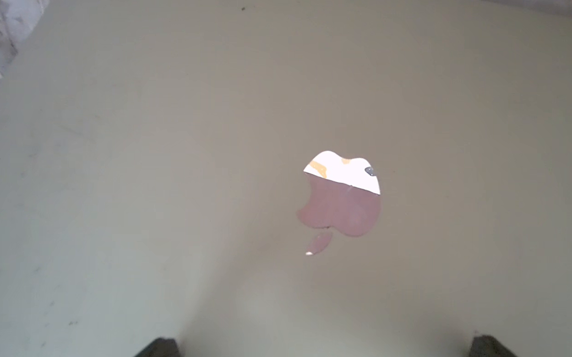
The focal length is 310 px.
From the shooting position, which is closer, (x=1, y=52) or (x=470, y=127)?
(x=470, y=127)

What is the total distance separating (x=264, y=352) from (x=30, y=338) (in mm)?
74

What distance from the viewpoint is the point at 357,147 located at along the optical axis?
0.378ft

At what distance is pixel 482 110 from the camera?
115mm

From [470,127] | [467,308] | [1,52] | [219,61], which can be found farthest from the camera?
[1,52]

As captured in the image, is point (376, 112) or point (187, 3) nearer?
point (376, 112)

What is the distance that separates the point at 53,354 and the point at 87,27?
0.122 metres

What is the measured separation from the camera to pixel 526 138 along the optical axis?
10.9 cm

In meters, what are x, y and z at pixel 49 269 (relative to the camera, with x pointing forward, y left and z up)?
(0.117, 0.079, -0.029)

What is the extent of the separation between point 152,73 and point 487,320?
0.153 metres

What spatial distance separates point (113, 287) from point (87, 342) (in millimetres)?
16

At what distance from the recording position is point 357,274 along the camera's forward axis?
0.335 feet

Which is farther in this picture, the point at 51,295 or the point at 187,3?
the point at 187,3

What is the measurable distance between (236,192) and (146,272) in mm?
38

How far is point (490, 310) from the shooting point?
91 millimetres

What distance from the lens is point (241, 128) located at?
0.408 feet

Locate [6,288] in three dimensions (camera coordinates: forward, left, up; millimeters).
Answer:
(117, 92, -34)

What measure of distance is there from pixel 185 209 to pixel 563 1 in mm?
200

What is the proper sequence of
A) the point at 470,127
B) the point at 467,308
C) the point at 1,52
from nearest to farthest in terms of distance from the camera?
the point at 467,308 < the point at 470,127 < the point at 1,52

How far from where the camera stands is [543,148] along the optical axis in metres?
0.107

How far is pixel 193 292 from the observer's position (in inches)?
4.22

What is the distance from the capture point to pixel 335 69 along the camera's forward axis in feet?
0.423

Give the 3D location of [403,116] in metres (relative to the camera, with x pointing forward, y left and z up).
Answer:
(0.117, -0.047, 0.023)
